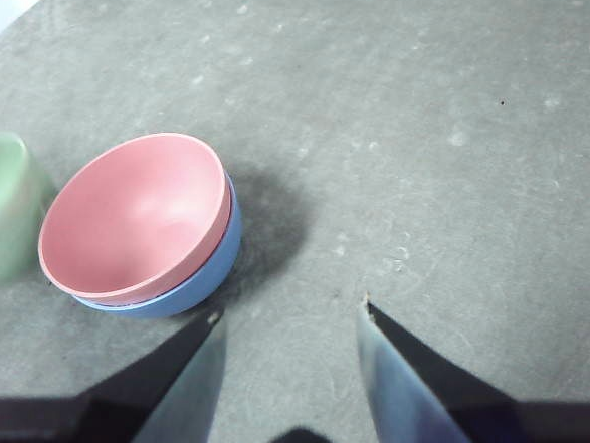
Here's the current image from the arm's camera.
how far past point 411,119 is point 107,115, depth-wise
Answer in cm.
11.9 centimetres

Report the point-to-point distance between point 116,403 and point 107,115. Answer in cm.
55.7 centimetres

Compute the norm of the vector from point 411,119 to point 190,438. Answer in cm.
39.7 centimetres

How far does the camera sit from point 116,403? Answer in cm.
6.5 centimetres

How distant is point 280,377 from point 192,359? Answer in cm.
25.5 centimetres

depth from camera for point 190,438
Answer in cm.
9.6 centimetres

